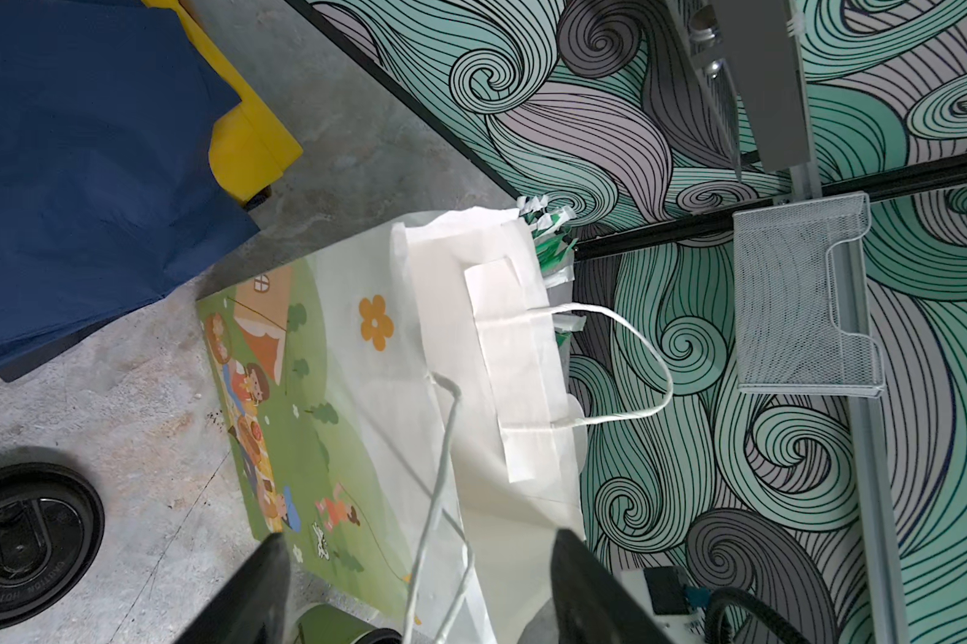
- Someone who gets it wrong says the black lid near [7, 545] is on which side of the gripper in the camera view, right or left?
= right
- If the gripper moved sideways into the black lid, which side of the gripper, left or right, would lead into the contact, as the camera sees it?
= left
